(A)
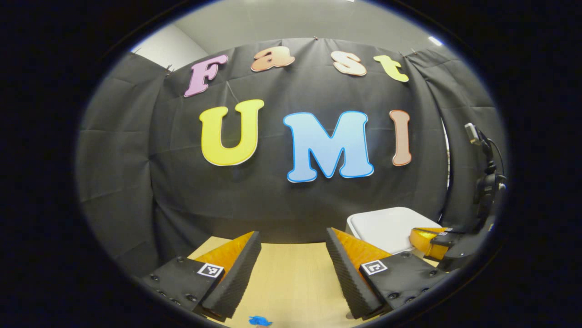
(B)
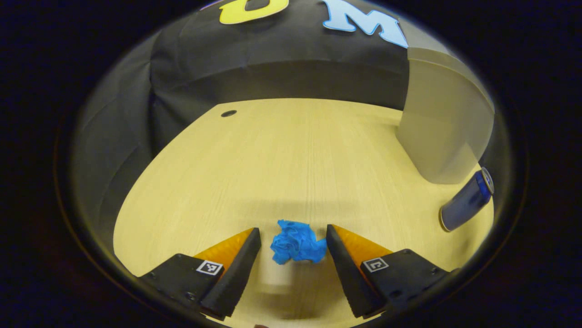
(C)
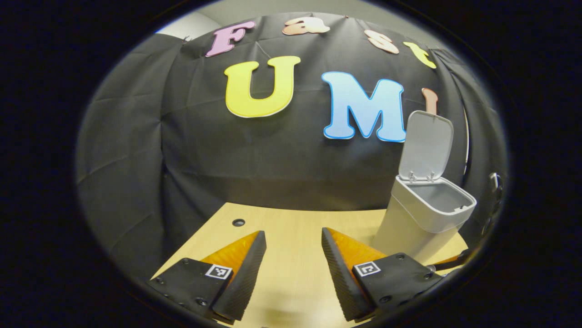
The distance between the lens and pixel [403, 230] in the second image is 132 mm.
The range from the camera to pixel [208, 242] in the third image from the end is 532 mm.
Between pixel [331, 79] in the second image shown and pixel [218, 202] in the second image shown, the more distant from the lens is pixel [331, 79] in the second image shown.
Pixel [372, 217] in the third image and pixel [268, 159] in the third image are 561 mm apart.
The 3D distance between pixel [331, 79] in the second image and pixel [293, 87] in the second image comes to 141 mm.
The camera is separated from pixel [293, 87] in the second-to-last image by 453 mm.
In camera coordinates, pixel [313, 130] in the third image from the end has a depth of 526 mm.
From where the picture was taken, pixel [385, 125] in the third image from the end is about 503 mm away.
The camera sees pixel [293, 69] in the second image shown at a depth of 395 mm.
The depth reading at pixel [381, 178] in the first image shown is 523 mm.
